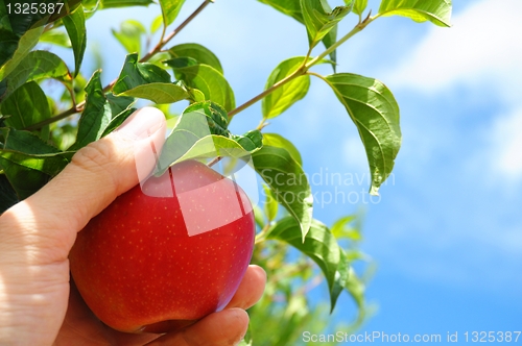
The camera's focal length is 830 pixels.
[request] Compute the depth of the red apple in camera coordinates.
[reply] 33.5 centimeters
[request] Tell me if the red apple would slide into a 3 centimeters opening without touching the sides. (yes/no)
[reply] No
[request] How far are the green leaf seen at (372,121) and the red apple seen at (166,250) from each other?
[reply] 11.4 centimeters
